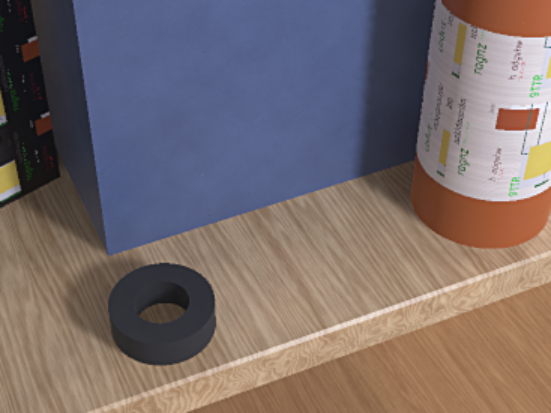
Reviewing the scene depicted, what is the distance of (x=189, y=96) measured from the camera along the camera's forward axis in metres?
0.583

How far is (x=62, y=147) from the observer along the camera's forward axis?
0.685 meters

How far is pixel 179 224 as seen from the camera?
2.116ft

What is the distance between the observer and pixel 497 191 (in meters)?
0.612

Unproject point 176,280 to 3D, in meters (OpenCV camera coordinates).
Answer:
(-0.058, 0.043, 0.595)

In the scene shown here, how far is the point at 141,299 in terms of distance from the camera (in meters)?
0.595

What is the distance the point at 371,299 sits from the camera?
0.612 meters

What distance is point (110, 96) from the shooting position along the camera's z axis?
0.558m

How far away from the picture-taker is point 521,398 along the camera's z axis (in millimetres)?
1674

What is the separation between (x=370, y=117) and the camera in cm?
66.0

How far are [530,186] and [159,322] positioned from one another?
0.760ft

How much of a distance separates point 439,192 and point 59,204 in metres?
0.245

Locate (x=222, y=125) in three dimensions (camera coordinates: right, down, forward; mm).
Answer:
(-31, -48, 608)

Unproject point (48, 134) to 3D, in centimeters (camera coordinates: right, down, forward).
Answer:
(-14.8, -4.7, 66.0)
